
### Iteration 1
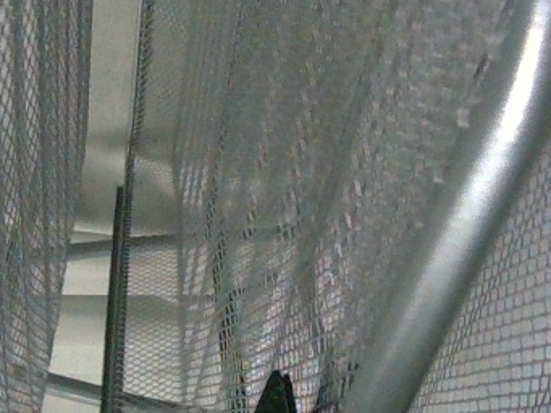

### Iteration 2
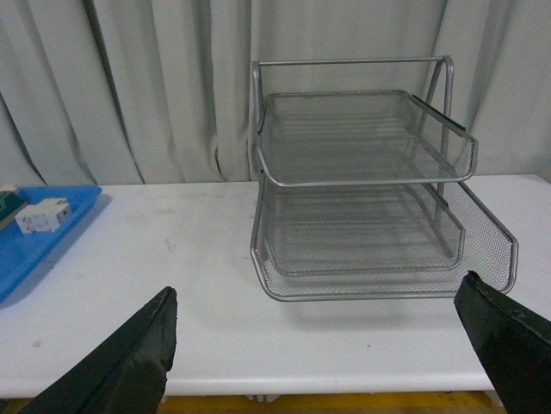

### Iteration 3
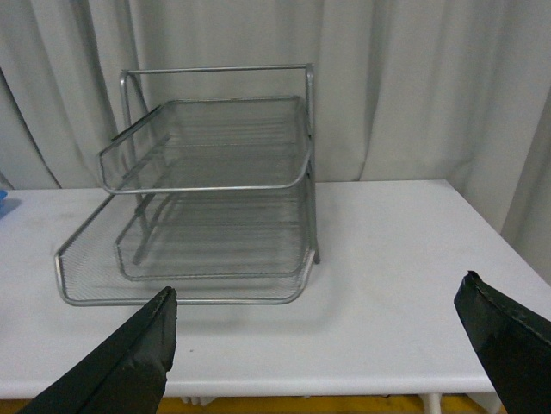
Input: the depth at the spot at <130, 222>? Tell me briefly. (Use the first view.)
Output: 40.4 cm from the camera.
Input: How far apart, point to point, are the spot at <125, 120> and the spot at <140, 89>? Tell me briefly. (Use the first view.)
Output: Around 2.7 cm, point to point.
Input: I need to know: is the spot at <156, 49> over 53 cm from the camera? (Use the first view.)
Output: No
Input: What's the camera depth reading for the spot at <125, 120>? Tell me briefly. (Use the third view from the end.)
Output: 40.2 cm, roughly.
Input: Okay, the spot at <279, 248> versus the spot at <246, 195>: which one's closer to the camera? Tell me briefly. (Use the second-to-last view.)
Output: The spot at <279, 248> is closest.
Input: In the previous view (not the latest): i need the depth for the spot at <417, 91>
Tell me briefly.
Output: Roughly 64.2 cm from the viewpoint.
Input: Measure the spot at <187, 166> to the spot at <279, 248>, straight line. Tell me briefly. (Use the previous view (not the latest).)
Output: Straight line: 29.4 cm.
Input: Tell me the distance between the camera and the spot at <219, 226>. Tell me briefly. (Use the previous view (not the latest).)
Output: It's about 61.4 cm away.
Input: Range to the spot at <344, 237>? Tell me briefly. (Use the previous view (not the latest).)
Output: I'd estimate 57.0 cm.
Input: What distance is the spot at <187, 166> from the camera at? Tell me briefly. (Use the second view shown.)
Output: Approximately 71.3 cm.
